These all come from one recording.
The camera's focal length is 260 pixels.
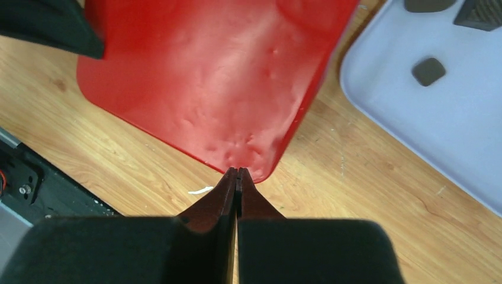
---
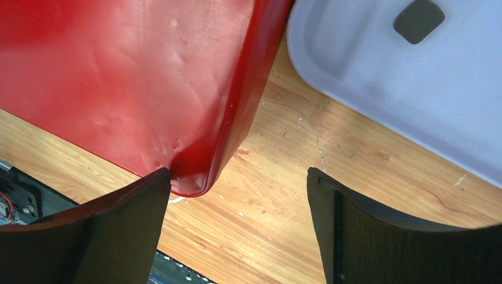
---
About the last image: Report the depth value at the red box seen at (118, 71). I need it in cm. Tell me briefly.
Approximately 13.1 cm.
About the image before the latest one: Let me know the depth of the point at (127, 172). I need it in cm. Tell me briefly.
31.9 cm or so.
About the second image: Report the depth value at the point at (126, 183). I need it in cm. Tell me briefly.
Depth: 28.9 cm.
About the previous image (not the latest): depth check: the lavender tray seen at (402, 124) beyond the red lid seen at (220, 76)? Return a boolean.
True
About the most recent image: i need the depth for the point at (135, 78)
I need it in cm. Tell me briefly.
About 13.0 cm.
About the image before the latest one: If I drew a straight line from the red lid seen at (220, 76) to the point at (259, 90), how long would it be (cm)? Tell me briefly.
3.0 cm
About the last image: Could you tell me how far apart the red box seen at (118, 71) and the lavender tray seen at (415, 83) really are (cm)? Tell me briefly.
It's about 16.7 cm.
